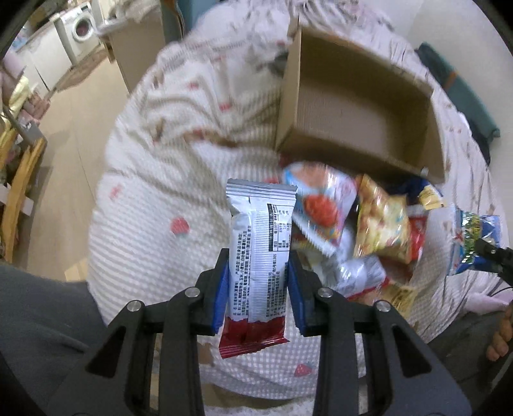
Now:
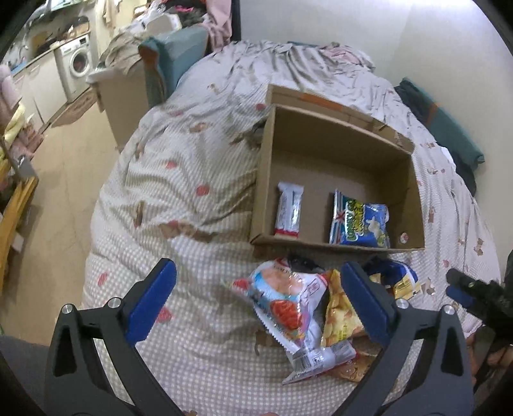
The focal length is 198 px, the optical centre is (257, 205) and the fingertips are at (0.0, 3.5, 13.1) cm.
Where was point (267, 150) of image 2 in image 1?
[295, 64]
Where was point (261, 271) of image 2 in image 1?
[290, 170]
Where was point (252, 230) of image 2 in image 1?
[278, 139]
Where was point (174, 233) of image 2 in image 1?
[197, 140]
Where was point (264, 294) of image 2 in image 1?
[296, 190]
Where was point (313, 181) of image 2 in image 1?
[338, 105]
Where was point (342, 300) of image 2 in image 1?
[374, 208]
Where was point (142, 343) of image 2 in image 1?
[155, 256]
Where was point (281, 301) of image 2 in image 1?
[315, 195]
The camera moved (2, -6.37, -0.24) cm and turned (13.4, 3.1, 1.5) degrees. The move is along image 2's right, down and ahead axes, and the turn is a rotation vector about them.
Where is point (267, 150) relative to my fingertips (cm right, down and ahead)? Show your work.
Match in image 1: (295, 64)
Lens distortion: too large to triangulate
Depth by eye ≈ 24.9 cm
Right of the camera ≈ 1.2 cm
Down from the camera ≈ -7.1 cm
Offset = (right, down, depth) - fingertips = (1.2, -7.1, 24.9) - (0.0, 3.5, 13.1) = (1.2, -10.6, 11.8) cm
Would closing now pinch that exact spot? no
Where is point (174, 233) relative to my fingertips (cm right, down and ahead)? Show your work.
Match in image 1: (197, 140)
Lens distortion: too large to triangulate
Depth by eye ≈ 24.9 cm
Right of the camera ≈ -11.3 cm
Down from the camera ≈ 3.8 cm
Offset = (right, down, depth) - fingertips = (-11.3, 3.8, 24.9) - (0.0, 3.5, 13.1) = (-11.3, 0.3, 11.8) cm
Would closing now pinch that exact spot? no
